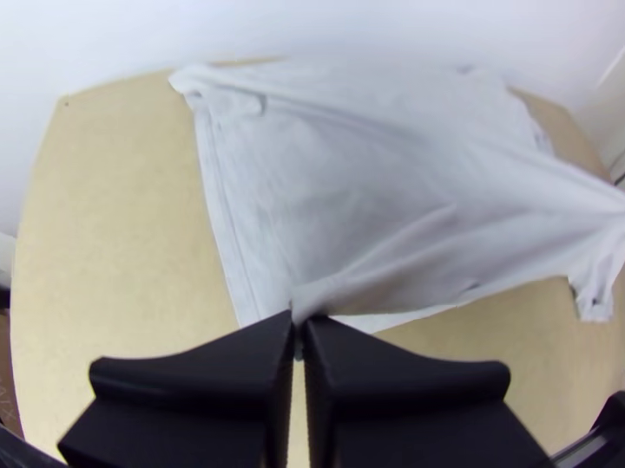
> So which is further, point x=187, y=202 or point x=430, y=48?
Point x=430, y=48 lies farther out.
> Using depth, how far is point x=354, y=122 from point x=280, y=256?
They're about 7.3in apart.
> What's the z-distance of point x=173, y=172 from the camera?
10.8in or so.
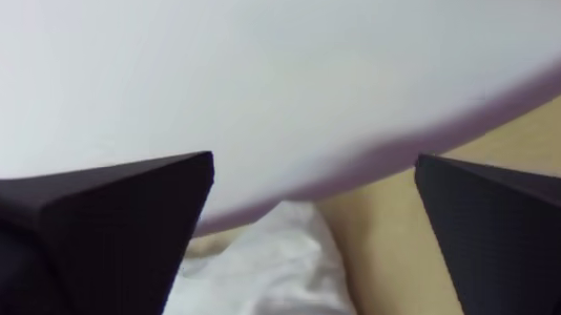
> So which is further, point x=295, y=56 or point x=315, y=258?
Point x=315, y=258 lies farther out.
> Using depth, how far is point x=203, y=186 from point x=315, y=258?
They're about 6.1in apart.
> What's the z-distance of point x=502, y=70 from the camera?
7.7in or so.
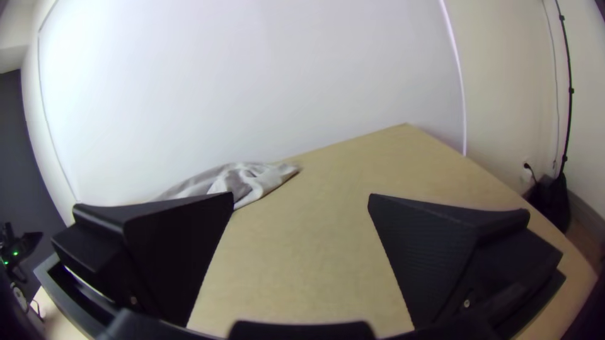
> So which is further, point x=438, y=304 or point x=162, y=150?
Point x=162, y=150 lies farther out.
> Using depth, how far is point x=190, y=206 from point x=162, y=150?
They're about 25.8in apart.
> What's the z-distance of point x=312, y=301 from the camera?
6.9in or so.
